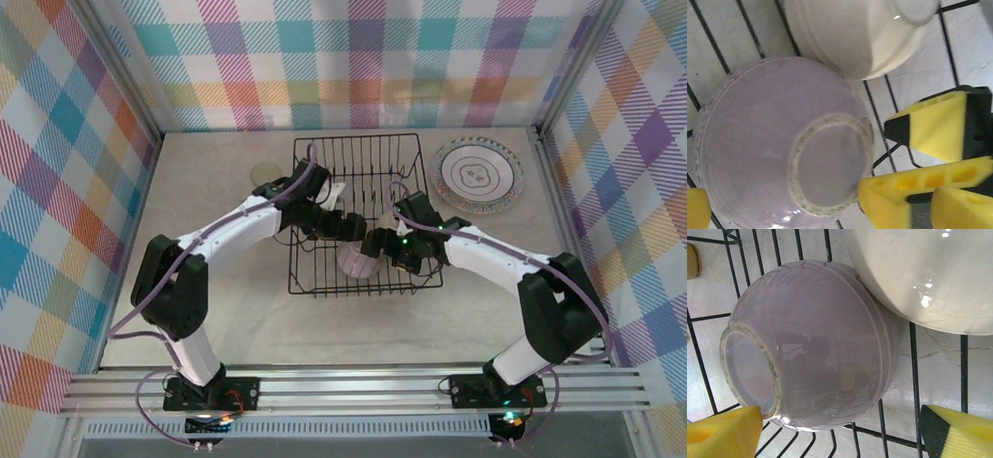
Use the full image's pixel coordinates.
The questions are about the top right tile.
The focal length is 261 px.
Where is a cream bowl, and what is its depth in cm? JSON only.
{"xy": [855, 3], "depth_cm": 14.9}
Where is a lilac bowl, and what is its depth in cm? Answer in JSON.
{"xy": [756, 143], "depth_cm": 12.0}
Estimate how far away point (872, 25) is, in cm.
15.5
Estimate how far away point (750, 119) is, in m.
0.123
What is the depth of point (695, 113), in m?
0.177
